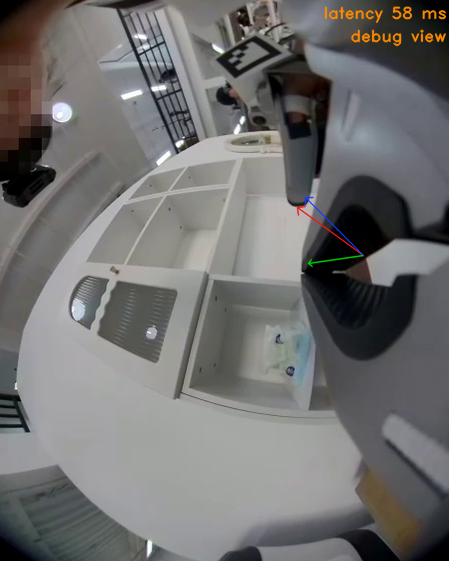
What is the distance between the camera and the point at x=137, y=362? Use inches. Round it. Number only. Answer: 12
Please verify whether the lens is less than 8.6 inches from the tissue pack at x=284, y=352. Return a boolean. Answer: False
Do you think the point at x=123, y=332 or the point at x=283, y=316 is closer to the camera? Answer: point at x=123, y=332
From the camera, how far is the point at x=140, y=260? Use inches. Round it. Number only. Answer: 21
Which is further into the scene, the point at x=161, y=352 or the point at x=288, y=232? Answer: point at x=288, y=232
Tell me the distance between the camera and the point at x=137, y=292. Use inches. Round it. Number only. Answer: 16
